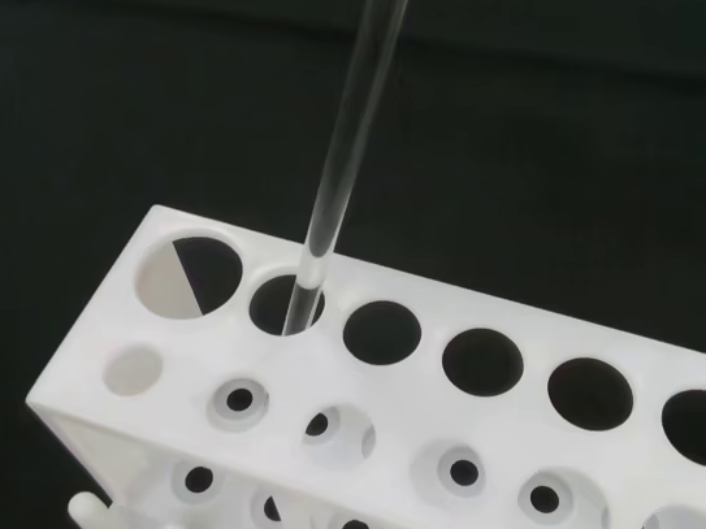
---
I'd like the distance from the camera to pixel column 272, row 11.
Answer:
0.433 meters
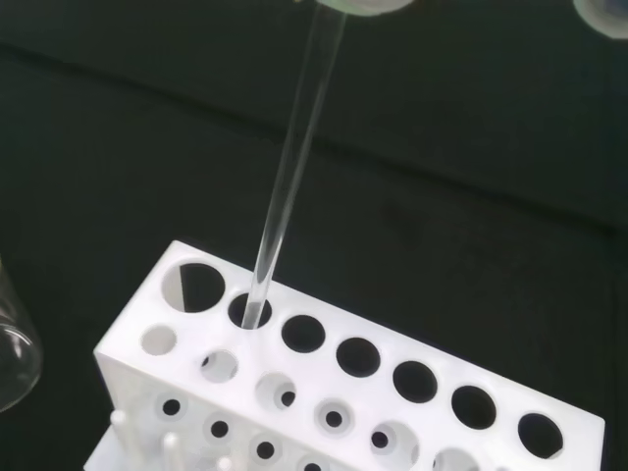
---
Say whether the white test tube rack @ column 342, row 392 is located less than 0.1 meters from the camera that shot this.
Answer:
no
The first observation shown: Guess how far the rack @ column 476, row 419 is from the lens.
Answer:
0.199 meters
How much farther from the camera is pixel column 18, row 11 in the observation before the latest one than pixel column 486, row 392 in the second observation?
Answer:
0.160 meters
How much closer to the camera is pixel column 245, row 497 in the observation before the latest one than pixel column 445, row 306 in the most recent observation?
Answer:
0.135 meters
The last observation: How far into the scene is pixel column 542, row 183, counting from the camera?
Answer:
0.493 meters
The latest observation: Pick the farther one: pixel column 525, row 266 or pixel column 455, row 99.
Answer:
pixel column 455, row 99
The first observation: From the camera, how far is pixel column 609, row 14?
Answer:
0.419 meters
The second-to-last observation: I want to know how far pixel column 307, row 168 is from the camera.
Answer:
0.367 meters
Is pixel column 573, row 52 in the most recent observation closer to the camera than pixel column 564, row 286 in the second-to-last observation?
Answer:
no
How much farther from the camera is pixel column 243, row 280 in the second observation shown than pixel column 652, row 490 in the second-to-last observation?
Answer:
0.114 meters
